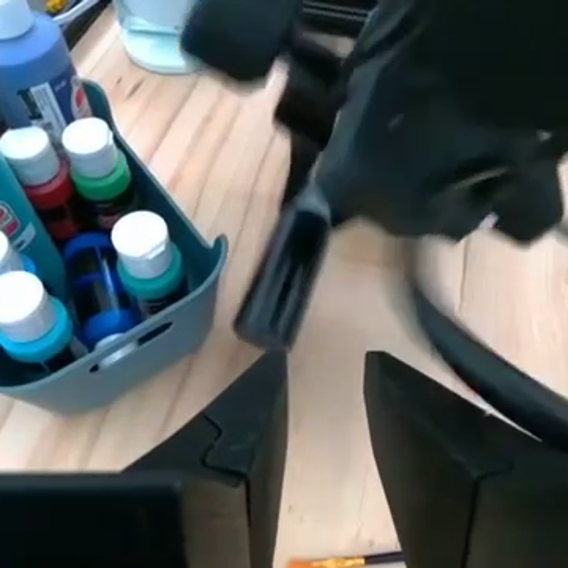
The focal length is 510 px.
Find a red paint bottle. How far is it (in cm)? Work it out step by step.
Position in the image: (41, 168)
Edge pixels: (16, 129), (78, 231)
Size in the image = √((78 - 16)² + (231 - 129)²) = 119 px
Actual size ≈ 7.0 cm
Depth = focal length × actual size / size in the image = 510 × 7.0 / 119 = 30.0 cm
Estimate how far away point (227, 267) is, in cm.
36.2
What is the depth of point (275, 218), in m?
0.386
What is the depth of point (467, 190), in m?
0.168
